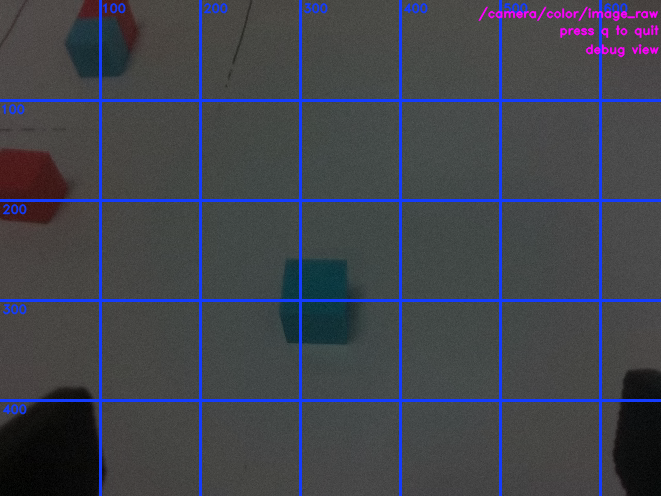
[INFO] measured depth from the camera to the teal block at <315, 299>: 36.5 centimetres
